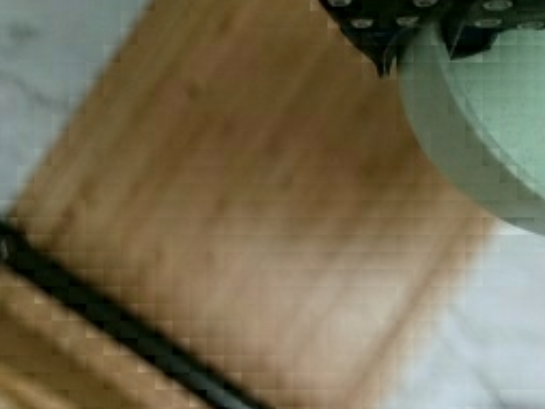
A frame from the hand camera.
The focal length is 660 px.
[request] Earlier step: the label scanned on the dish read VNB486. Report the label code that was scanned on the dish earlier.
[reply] VNB486
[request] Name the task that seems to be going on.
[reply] Possibly handling a pale green dish
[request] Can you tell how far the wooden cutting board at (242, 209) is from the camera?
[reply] About 46.2 cm
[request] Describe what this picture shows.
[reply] A blurry close view shows a brown board with a dark strip across it on a pale marbled surface, with a pale green round dish and black gripper parts at the upper right.
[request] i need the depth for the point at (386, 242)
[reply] About 45.5 cm
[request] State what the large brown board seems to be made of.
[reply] It seems to be made of wood.
